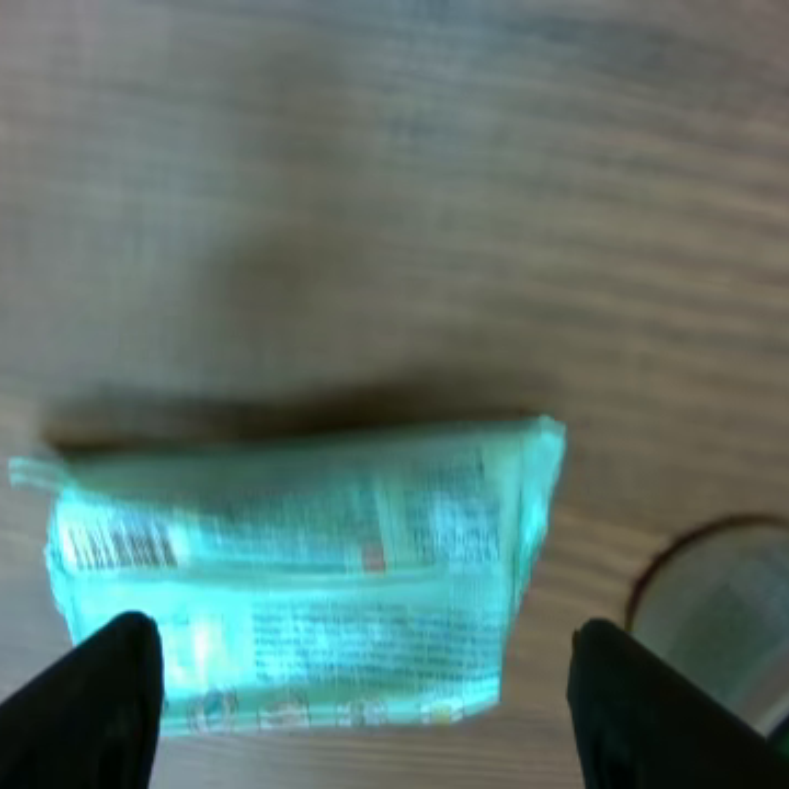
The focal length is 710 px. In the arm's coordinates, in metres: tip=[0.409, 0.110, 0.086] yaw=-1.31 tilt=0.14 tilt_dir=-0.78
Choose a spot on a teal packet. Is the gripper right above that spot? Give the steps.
Teal packet: pixel (323, 557)
Going straight down, the gripper lands at: (329, 406)
Error right in the picture ~ -0.004 m
Error up in the picture ~ -0.023 m
Picture right, in the arm's axes = (cos(yaw), sin(yaw)) = (cos(-1.31), sin(-1.31)) = (0.258, -0.966)
Picture up, in the arm's axes = (-sin(yaw), cos(yaw)) = (0.966, 0.258)
Move = error right * picture right + error up * picture up = -0.004 * (0.258, -0.966) + (-0.023) * (0.966, 0.258) = (-0.023, -0.002) m
Target = tip + move = (0.409, 0.110) + (-0.023, -0.002) = (0.386, 0.108) m
Length of the move = sqrt((-0.023)**2 + (-0.002)**2) = 0.023 m
Lined up (within 0.02 m)? 0.023 >= 0.02, so no
